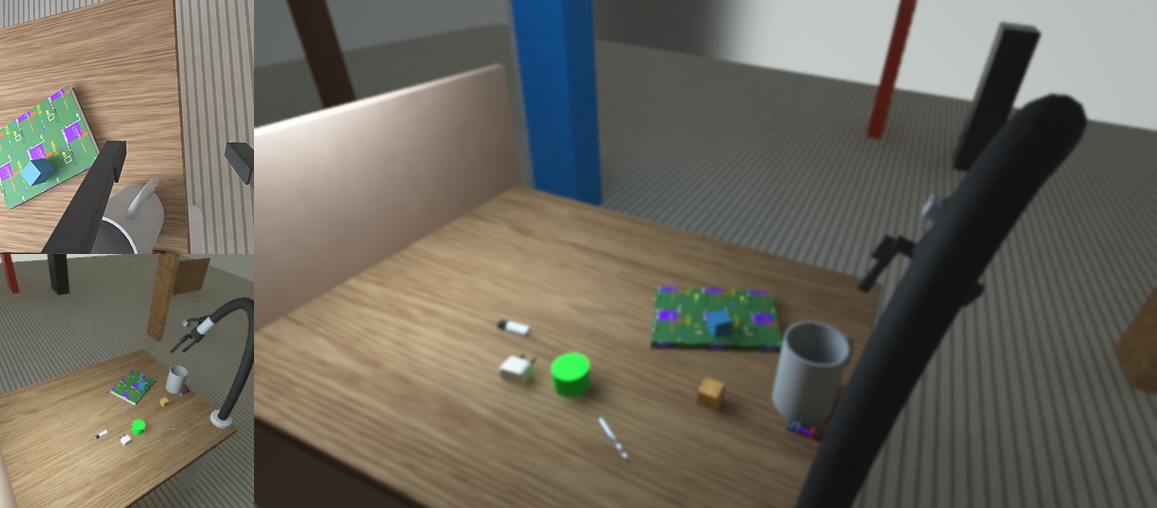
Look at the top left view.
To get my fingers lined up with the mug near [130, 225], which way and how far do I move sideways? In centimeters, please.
Left by 3.8 cm

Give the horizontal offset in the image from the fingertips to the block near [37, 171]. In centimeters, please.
Left by 19.2 cm

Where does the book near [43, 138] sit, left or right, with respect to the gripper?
Left

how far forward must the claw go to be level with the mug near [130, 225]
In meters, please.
0.006 m

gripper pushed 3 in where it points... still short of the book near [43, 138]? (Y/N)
Y

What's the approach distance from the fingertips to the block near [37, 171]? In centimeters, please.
10.6 cm

